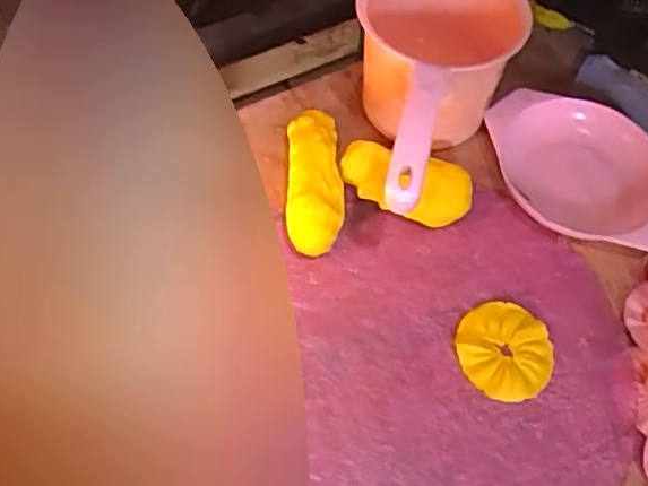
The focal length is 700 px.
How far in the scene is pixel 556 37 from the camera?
732mm

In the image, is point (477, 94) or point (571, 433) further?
point (477, 94)

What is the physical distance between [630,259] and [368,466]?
0.289 metres

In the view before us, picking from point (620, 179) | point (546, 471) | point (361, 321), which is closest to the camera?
point (546, 471)

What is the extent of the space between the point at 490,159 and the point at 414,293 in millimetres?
163

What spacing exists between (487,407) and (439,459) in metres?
0.055

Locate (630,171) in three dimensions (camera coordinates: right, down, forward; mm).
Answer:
(278, -65, 624)

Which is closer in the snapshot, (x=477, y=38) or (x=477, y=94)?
(x=477, y=94)

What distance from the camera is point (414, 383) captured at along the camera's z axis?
0.532 meters

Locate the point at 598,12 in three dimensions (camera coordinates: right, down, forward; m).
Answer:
(0.302, -0.253, 0.758)

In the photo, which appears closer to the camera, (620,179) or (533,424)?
(533,424)

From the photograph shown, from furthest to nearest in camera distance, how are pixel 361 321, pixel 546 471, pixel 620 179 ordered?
pixel 620 179 → pixel 361 321 → pixel 546 471

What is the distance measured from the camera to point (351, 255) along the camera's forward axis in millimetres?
580

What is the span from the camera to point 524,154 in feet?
2.149

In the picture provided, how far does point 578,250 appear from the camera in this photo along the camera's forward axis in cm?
59.3

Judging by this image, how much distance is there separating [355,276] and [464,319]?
9.4cm

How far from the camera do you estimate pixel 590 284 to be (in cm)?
57.9

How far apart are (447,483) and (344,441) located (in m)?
0.079

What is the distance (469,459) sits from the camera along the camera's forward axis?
50.1 centimetres

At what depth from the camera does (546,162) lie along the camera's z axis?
0.649 metres

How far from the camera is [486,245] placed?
0.596 meters

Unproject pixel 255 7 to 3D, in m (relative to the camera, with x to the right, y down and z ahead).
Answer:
(-0.080, -0.274, 0.819)

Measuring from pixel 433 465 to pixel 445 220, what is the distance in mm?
199
